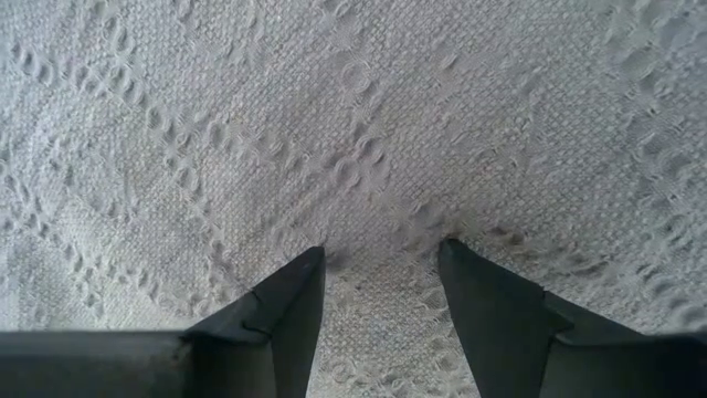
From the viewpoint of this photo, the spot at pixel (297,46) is 0.09 meters away.
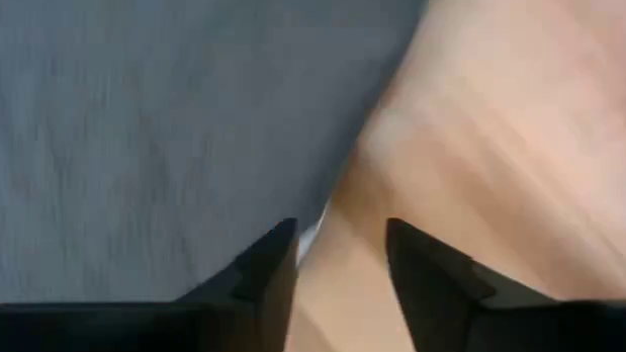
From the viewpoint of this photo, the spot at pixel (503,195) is 0.15 meters away.
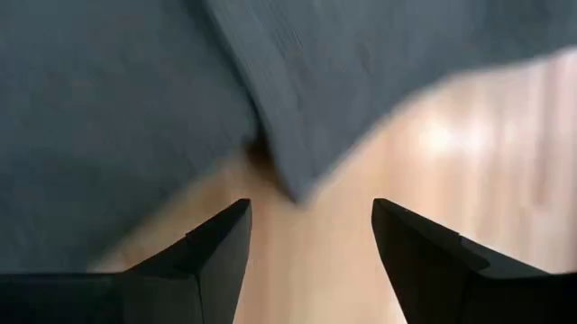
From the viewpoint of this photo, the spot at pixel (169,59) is 0.11 meters away.
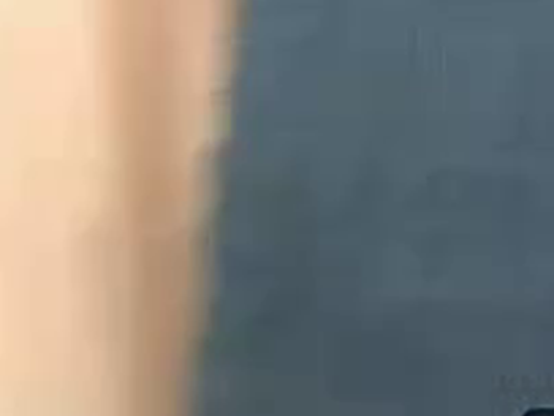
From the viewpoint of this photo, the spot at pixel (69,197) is 0.15 meters away.
